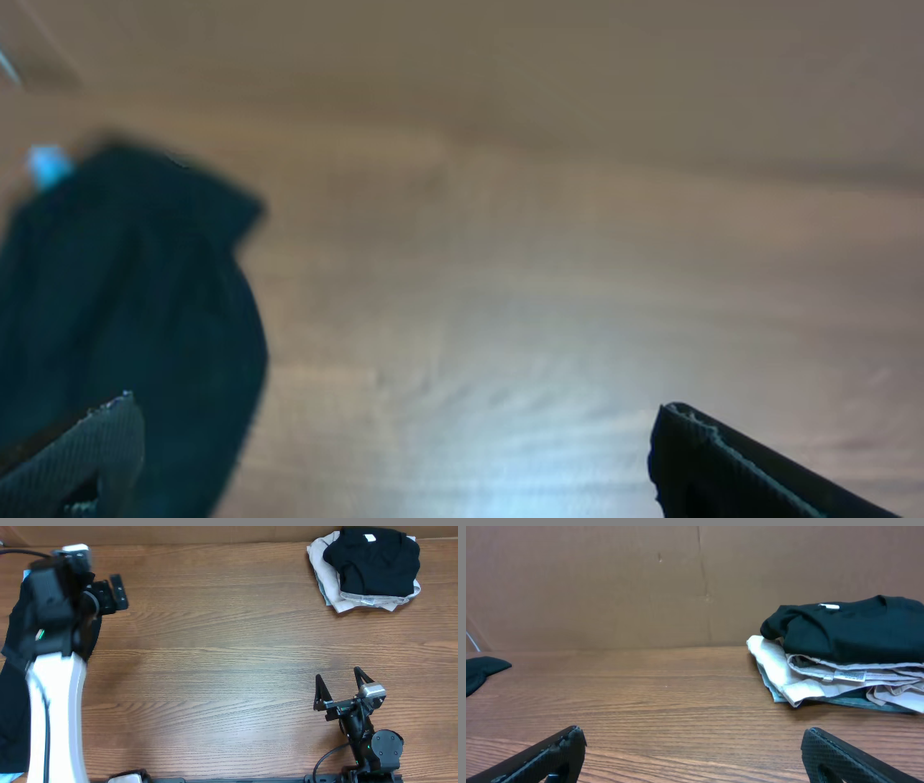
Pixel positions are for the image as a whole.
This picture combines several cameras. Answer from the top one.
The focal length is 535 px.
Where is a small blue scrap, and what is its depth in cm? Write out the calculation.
Location: (46, 164)
Opposite edges: (29, 172), (66, 154)
Apparent span = sqrt((66 - 29)^2 + (172 - 154)^2) = 41 px
True span: about 3.7 cm
Distance = focal length * true span / apparent span = 535 * 3.7 / 41 = 48.3 cm
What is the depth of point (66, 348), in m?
0.391
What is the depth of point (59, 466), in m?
0.073
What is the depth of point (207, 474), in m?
0.364
